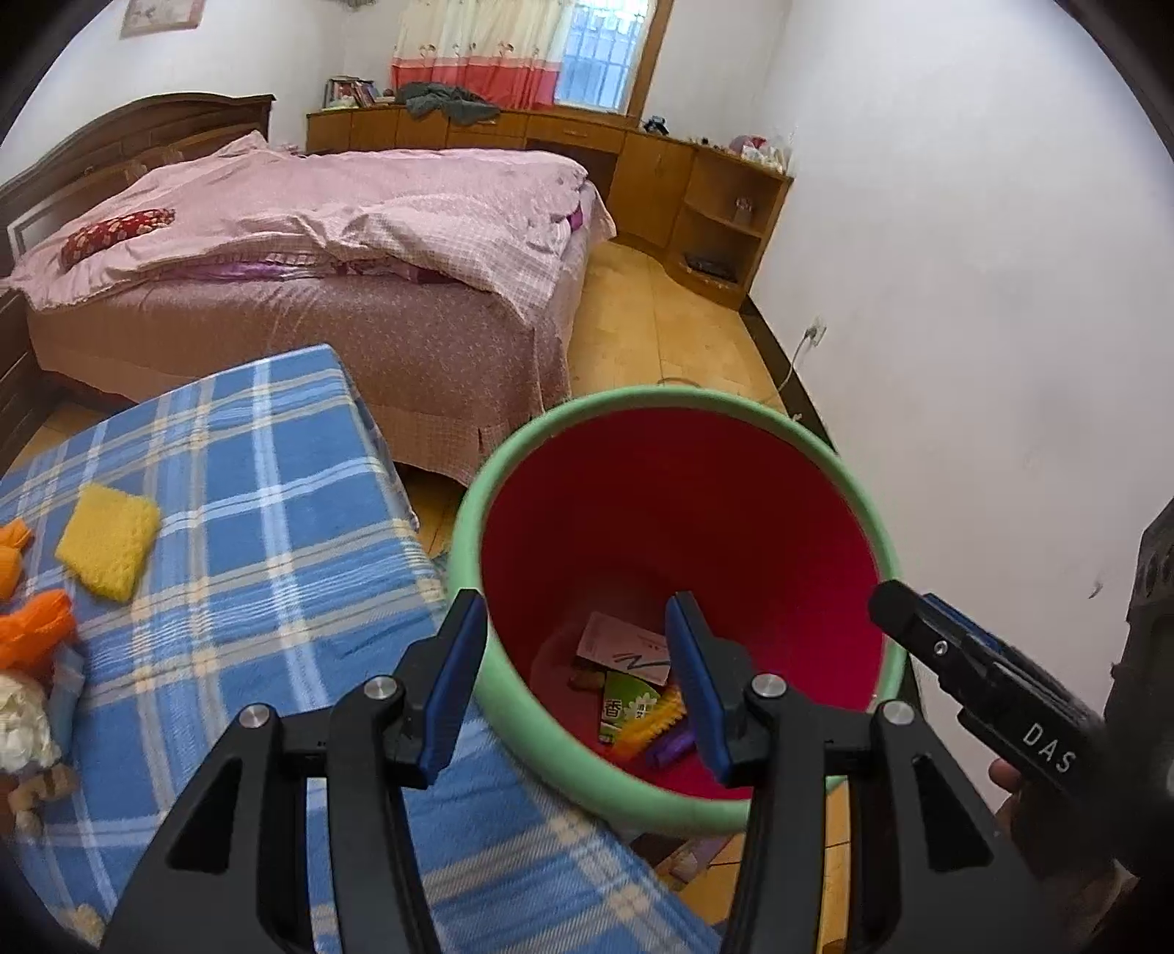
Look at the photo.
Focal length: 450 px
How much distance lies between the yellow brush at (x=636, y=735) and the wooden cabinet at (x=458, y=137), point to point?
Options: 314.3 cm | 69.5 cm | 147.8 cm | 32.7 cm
314.3 cm
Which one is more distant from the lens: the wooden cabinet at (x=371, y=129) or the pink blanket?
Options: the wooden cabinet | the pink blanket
the wooden cabinet
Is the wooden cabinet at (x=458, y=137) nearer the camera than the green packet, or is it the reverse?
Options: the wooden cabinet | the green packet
the green packet
